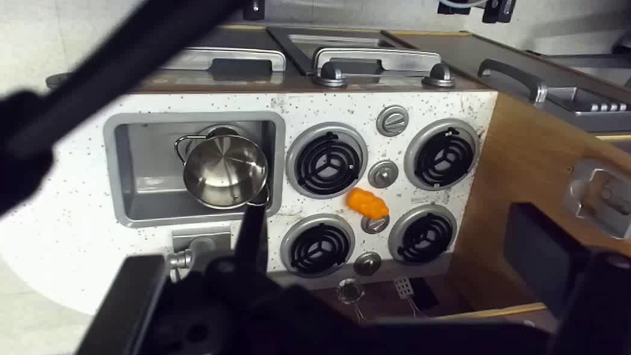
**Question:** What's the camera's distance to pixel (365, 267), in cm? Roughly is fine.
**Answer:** I'd estimate 82 cm.

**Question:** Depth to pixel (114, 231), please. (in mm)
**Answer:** About 678 mm from the camera.

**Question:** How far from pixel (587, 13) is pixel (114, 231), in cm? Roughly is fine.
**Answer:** Approximately 152 cm.

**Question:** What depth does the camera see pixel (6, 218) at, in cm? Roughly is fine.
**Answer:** Close to 62 cm.

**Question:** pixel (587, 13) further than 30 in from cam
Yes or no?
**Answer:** yes

